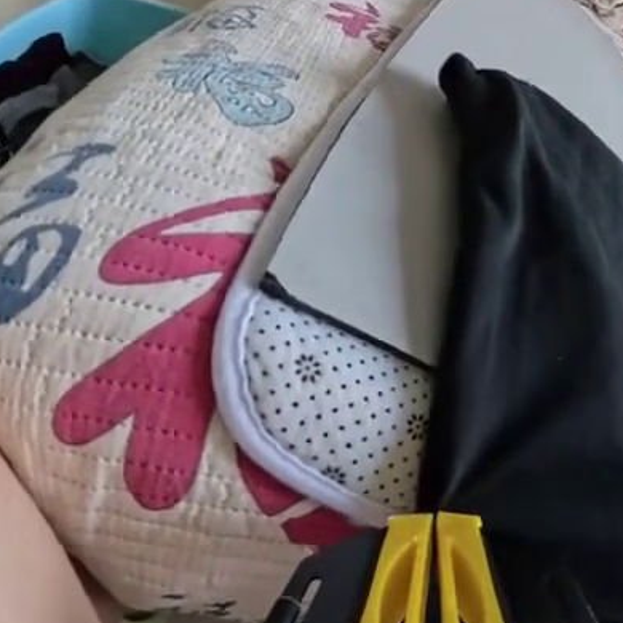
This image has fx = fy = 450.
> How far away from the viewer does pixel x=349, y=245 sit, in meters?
0.225 meters.
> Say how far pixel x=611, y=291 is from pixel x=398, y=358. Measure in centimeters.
14.3 centimeters.
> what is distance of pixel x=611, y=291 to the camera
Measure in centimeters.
23.6 centimeters.
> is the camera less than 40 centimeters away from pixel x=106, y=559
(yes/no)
Yes.
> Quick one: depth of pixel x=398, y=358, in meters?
0.207 meters.
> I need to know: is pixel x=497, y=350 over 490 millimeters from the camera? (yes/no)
No.
